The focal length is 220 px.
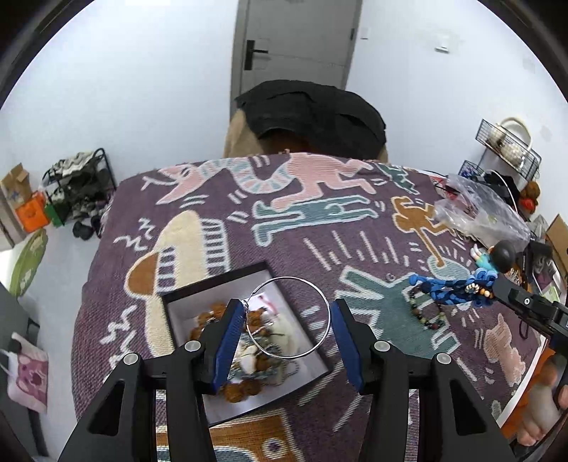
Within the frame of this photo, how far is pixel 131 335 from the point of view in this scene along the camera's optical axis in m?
0.180

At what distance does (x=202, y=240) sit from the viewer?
11.11 inches

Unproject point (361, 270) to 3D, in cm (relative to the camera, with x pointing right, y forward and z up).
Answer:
(10.1, 27.9, -3.2)

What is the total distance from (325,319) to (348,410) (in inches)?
4.08

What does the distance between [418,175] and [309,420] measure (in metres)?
0.607

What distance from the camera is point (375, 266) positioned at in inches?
11.31

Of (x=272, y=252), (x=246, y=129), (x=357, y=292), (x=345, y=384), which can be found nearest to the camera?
(x=345, y=384)

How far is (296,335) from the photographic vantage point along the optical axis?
0.185 meters

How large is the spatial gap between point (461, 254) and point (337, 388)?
1.175ft

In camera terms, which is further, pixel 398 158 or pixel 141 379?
pixel 398 158

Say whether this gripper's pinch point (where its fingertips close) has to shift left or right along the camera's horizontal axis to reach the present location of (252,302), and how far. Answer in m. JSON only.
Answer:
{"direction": "left", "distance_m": 0.035}

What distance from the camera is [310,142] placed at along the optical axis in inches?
23.59

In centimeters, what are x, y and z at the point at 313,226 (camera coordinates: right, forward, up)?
(4.2, 32.4, 3.0)

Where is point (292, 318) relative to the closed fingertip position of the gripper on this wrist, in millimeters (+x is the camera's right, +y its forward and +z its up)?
(6, 49, -26)

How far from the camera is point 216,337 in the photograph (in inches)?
3.24

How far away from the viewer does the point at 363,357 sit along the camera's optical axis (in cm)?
7.1

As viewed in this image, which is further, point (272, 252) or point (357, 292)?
point (272, 252)

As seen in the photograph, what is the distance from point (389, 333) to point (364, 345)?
7.07 inches

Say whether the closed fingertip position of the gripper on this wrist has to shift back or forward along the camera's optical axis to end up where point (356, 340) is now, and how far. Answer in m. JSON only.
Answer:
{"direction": "back", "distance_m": 0.050}

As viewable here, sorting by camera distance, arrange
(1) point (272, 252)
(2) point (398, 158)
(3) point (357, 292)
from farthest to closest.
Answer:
(2) point (398, 158) → (1) point (272, 252) → (3) point (357, 292)

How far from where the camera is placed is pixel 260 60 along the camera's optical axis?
107.0 cm

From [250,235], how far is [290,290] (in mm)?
100

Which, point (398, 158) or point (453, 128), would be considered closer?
point (453, 128)

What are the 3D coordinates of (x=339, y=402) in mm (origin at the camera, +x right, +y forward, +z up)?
(51, 167, -148)

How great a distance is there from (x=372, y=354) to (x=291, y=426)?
5.71 inches

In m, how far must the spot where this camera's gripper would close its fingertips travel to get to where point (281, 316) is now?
0.080

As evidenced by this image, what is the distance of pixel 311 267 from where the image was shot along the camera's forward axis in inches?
10.80
